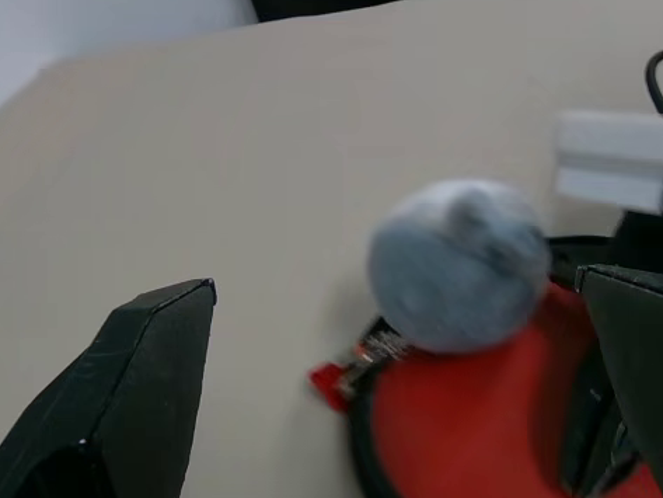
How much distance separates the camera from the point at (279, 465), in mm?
242 mm.
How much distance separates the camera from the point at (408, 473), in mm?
214 mm.
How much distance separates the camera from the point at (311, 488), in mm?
232 mm.
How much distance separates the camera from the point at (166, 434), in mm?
78 mm.
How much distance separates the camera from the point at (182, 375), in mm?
87 mm.
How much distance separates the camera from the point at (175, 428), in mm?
81 mm.
